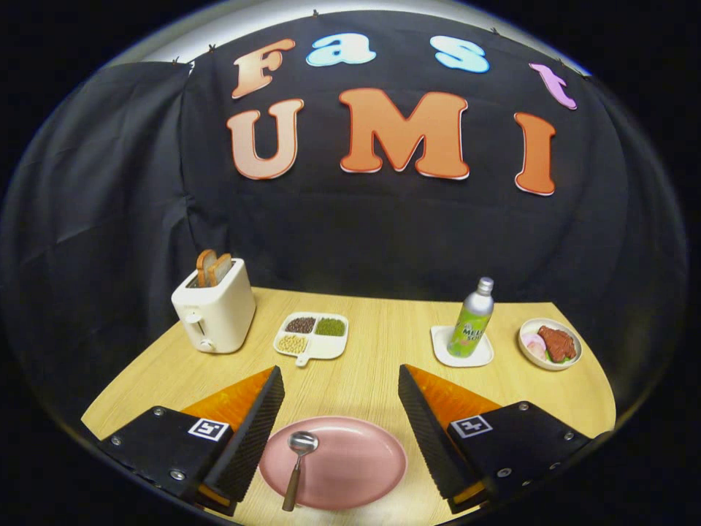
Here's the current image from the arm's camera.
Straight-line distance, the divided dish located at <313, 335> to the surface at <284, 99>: 75.8cm.
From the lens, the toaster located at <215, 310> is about 38.5cm away.
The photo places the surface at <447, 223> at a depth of 62.2cm.
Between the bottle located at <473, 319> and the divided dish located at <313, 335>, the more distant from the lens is the divided dish.
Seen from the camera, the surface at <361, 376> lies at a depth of 40.1cm.
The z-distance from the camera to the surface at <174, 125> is 57.0cm.
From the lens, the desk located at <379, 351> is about 47.4cm away.
